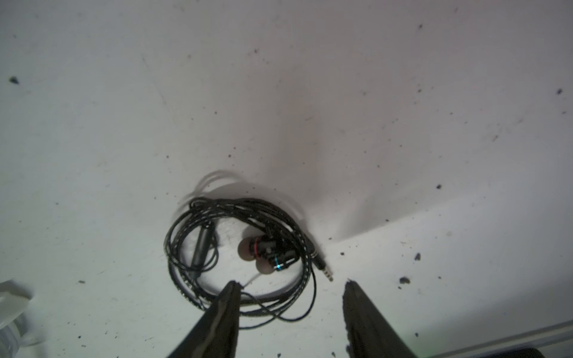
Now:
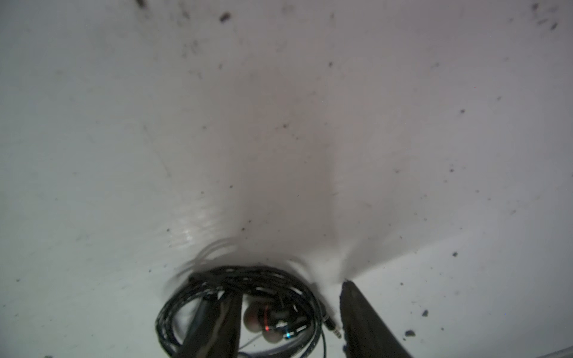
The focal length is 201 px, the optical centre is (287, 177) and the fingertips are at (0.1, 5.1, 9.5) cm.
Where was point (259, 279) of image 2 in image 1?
[251, 209]
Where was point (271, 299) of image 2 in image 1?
[261, 232]
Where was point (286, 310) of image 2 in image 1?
[273, 240]
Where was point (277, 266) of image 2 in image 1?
[268, 200]
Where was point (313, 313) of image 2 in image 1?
[302, 249]
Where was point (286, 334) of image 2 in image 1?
[276, 266]
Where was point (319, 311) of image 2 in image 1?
[307, 247]
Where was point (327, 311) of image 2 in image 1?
[316, 250]
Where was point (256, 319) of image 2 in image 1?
[248, 247]
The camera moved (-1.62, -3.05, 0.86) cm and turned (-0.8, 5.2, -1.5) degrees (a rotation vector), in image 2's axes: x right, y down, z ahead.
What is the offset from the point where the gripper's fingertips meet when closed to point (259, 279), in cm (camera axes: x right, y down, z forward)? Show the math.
In image 1: (251, 209)
Lens distortion: small
Without the rotation = (251, 209) rotated by (0.8, -5.2, 1.5) degrees = (231, 206)
Shift in y = 206 − 279 = -73 px
Pixels from centre = 206 − 177 = 29 px
Depth = (focal length × move down − pixels from centre × move ahead) ÷ shift = (201 × (-3.05) − 29 × 0.86) ÷ (-73) = (-613.05 − 24.94) ÷ (-73) = -637.99 ÷ (-73) = 8.7 cm
Right of the camera ≈ -1.2 cm
Down from the camera ≈ 4.1 cm
From the fingertips = (right, down, depth) − fingertips = (-1.2, 4.1, 8.7) − (0.1, 5.1, 9.5) = (-1.3, -1.0, -0.8) cm
Would closing now pinch that exact spot? maybe
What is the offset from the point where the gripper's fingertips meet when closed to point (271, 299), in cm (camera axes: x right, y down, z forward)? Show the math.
In image 1: (261, 232)
Lens distortion: small
Without the rotation = (261, 232) rotated by (0.8, -5.2, 1.5) degrees = (241, 229)
Shift in y = 229 − 299 = -70 px
Pixels from centre = 229 − 177 = 52 px
Depth = (focal length × move down − pixels from centre × move ahead) ÷ shift = (201 × (-3.05) − 52 × 0.86) ÷ (-70) = (-613.05 − 44.72) ÷ (-70) = -657.77 ÷ (-70) = 9.4 cm
Right of the camera ≈ -0.8 cm
Down from the camera ≈ 5.3 cm
From the fingertips = (right, down, depth) − fingertips = (-0.8, 5.3, 9.4) − (0.1, 5.1, 9.5) = (-0.9, 0.2, -0.1) cm
Would closing now pinch that exact spot? yes
